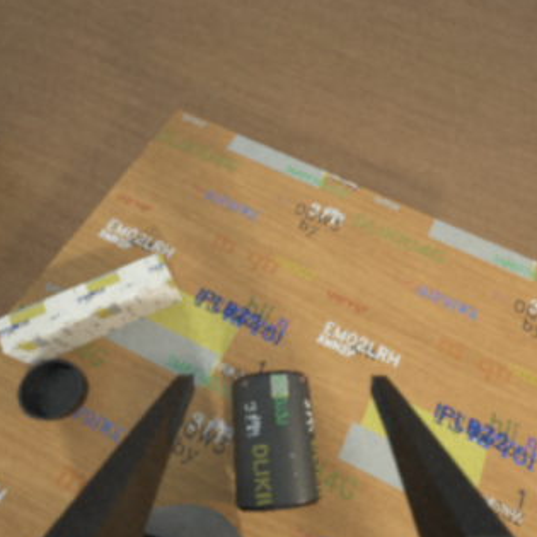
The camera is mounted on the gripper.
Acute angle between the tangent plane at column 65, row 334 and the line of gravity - 1°
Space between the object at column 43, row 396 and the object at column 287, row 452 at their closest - 0.14 meters
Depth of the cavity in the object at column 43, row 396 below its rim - 0.02 meters
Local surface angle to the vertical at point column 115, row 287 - 90°
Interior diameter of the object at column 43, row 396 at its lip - 0.05 meters
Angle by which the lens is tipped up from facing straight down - 26°
